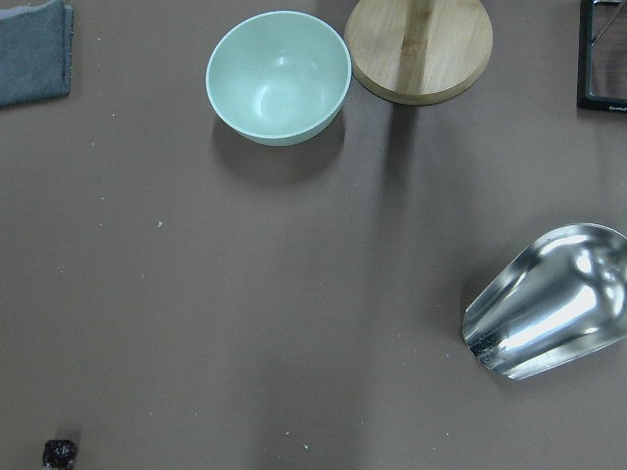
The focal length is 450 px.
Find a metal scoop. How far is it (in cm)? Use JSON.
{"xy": [554, 307], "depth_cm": 36.5}
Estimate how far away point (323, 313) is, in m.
0.407
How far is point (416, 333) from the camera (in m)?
0.395
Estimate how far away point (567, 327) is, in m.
0.361
